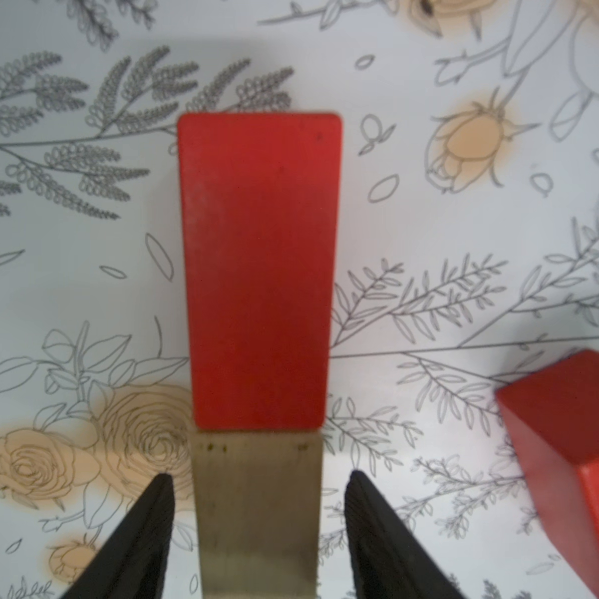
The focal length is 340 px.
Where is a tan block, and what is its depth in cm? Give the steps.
Location: (258, 512)
Edges: (196, 514), (319, 514)
Size in the image = 319 - 196 = 123 px
Actual size ≈ 2.8 cm
Distance from the camera = focal length · actual size / size in the image = 340 · 2.8 / 123 = 7.7 cm
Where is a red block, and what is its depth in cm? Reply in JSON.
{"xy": [260, 270], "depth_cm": 6.3}
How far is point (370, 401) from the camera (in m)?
0.102
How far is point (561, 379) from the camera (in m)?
0.092
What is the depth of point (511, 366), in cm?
9.8
